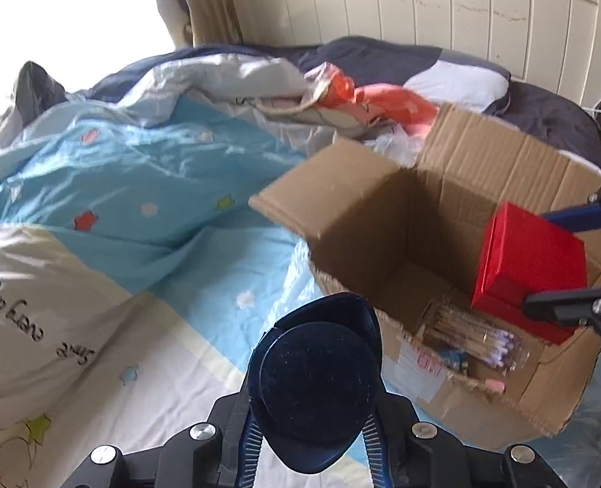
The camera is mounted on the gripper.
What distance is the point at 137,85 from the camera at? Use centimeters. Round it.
about 49cm
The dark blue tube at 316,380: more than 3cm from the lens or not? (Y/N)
Y
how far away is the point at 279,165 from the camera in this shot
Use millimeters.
about 537mm
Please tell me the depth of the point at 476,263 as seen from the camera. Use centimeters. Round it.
about 33cm
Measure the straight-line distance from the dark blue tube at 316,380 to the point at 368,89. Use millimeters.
about 640mm
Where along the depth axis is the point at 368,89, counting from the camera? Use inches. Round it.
about 24in
